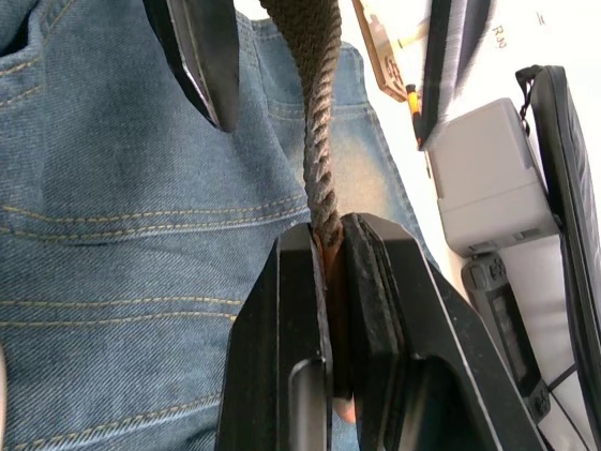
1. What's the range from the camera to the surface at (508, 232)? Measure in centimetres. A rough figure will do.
Estimated at 53 centimetres.
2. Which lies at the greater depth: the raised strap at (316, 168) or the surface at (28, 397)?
It's the surface at (28, 397).
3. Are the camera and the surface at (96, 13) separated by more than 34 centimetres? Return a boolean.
False
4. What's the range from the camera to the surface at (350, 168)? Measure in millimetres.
That's 389 millimetres.
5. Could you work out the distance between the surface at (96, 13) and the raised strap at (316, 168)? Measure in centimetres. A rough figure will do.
16 centimetres
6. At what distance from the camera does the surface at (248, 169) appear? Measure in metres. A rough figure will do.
It's roughly 0.24 metres from the lens.
